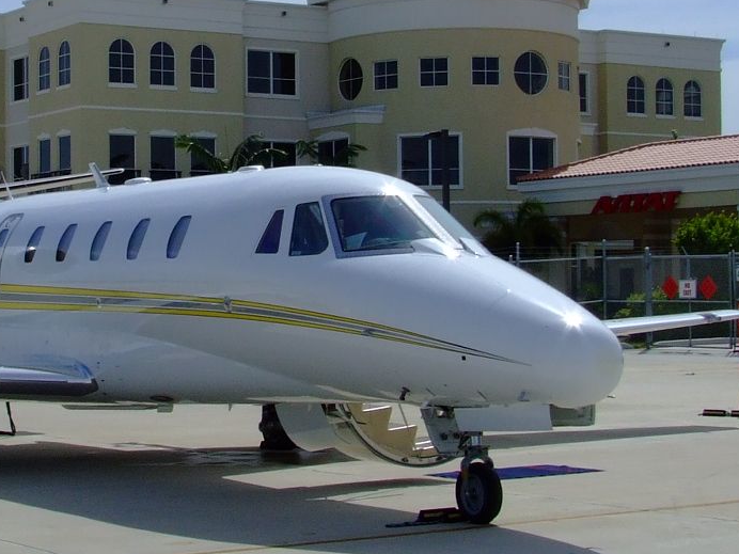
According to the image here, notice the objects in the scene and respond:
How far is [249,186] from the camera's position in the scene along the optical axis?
1323 centimetres

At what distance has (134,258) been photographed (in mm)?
14064

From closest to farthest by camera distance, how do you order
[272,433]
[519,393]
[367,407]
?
1. [519,393]
2. [367,407]
3. [272,433]

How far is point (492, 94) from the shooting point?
2111 inches

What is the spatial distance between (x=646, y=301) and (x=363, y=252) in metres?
28.4

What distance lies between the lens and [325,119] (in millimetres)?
54901

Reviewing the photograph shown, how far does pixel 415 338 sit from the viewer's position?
10.8 meters

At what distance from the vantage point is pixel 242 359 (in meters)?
12.6

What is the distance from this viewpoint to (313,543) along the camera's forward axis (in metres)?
10.4

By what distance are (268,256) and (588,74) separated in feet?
171

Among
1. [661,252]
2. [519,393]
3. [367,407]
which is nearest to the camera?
[519,393]

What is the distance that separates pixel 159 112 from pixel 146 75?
135 cm

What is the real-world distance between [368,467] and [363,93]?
132 ft

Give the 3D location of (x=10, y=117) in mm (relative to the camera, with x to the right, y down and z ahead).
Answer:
(-13153, -5854, 55790)

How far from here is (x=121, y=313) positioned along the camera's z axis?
14063 mm

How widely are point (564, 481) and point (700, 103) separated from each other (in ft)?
179

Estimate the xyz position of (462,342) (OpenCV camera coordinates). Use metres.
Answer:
(0.62, 0.43, 10.43)

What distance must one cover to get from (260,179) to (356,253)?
1.88 meters

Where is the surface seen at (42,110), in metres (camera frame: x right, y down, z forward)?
(-11.41, -5.83, 53.24)

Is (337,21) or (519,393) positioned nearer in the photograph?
(519,393)

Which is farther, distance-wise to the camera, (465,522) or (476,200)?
(476,200)

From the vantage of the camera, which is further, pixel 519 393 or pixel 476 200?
pixel 476 200

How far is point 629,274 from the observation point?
47.6 metres
